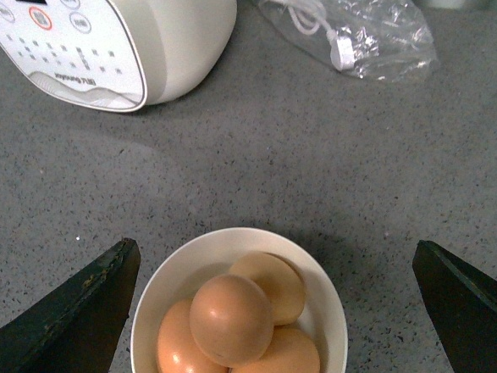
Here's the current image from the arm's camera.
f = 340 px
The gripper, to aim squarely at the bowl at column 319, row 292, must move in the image down.
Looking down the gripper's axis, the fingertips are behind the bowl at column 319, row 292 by 62 millimeters.
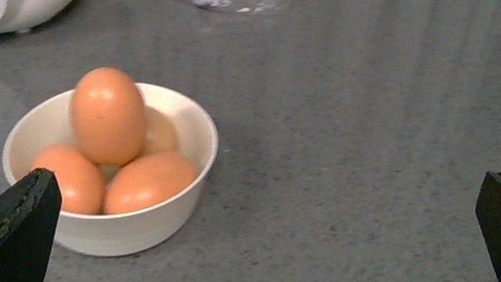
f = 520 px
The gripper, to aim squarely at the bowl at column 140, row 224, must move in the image down.
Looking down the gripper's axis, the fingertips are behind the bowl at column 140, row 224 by 111 millimeters.
